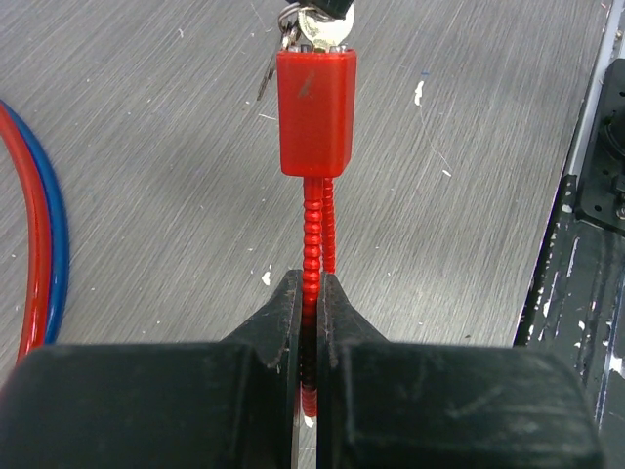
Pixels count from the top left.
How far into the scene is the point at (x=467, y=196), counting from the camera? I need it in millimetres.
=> About 334 mm.
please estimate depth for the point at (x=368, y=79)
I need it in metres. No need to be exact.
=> About 0.38 m.
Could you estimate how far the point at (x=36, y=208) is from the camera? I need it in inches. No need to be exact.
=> About 11 in.
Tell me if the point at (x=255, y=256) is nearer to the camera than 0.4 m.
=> Yep.
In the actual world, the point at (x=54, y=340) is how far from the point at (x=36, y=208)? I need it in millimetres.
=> About 100 mm.
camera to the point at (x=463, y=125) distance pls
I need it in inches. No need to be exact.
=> About 14 in.
